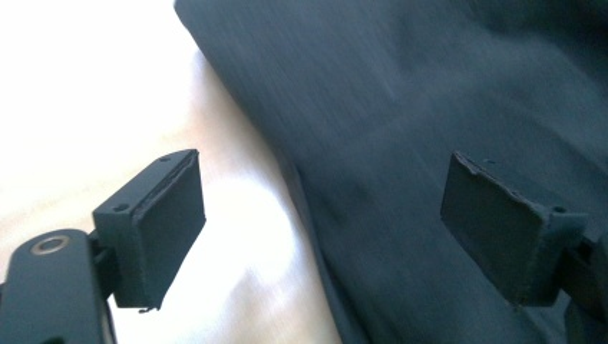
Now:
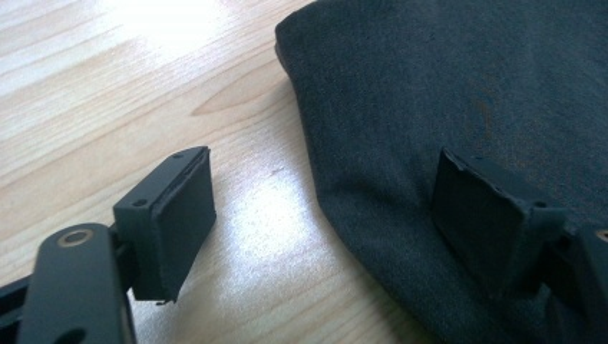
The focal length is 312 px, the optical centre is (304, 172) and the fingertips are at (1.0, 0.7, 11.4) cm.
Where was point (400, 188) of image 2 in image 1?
[256, 89]
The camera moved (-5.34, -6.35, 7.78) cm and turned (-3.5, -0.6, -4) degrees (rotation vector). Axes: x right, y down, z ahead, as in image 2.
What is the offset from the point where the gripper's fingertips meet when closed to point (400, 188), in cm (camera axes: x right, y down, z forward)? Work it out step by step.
Match in image 1: (256, 89)
Lens distortion: small
With the camera's turn undone = (256, 89) rotated by (3.5, 0.6, 4) degrees = (265, 65)
Disparity in x = 265 - 400 = -135 px
Pixels from centre = 265 - 304 = -39 px
Depth = (focal length × move right - pixels from centre × move ahead) / disparity = (312 × (-5.34) - (-39) × 7.78) / (-135) = (-1666.08 - (-303.42)) / (-135) = -1362.66 / (-135) = 10.1 cm
Right of the camera = (x - centre x) × depth / focal length = (400 - 304) × 10.1 / 312 = 3.1 cm
Down from the camera = (y - centre y) × depth / focal length = (188 - 172) × 10.1 / 312 = 0.5 cm
Offset = (right, down, depth) - fingertips = (3.1, 0.5, 10.1) - (1.0, 0.7, 11.4) = (2.1, -0.2, -1.3) cm
If I closed now, would that point be between the fingertips? maybe
